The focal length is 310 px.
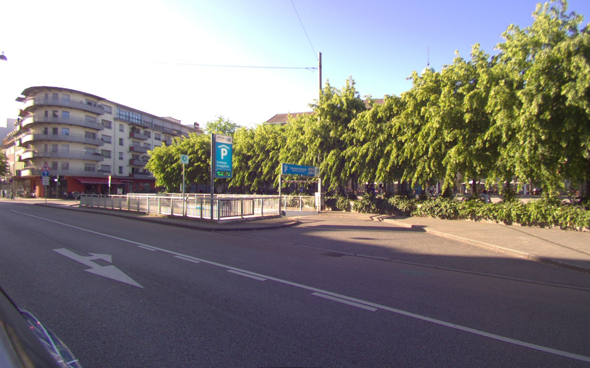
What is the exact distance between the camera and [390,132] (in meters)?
16.2

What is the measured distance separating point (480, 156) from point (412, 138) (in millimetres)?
3504

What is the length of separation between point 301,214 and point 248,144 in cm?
1179

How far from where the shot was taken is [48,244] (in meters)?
8.38

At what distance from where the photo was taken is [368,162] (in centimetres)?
1708

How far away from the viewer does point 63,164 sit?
172ft

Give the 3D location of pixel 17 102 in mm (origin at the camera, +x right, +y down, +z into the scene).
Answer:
(-51779, -14803, 58138)

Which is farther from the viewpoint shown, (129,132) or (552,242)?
(129,132)

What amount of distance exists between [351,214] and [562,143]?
1020 cm

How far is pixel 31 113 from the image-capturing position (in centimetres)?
5478

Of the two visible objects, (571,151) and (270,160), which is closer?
(571,151)

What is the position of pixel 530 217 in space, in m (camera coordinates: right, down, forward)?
(9.03, 1.25, 11.51)

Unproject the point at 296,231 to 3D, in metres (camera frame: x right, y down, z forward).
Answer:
(0.23, 1.84, 11.95)

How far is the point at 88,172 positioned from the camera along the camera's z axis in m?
53.9

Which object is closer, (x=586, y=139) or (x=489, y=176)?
(x=586, y=139)

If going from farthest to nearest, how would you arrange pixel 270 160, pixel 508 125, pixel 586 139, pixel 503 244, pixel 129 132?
1. pixel 129 132
2. pixel 270 160
3. pixel 508 125
4. pixel 586 139
5. pixel 503 244

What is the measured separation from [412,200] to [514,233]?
22.5ft

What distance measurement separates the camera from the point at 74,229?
11970mm

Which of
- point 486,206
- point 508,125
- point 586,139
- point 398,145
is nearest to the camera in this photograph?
point 586,139

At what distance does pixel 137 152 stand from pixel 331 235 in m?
64.3

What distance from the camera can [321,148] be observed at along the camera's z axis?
19719mm

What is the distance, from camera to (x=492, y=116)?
1230 cm

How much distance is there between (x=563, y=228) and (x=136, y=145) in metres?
71.1
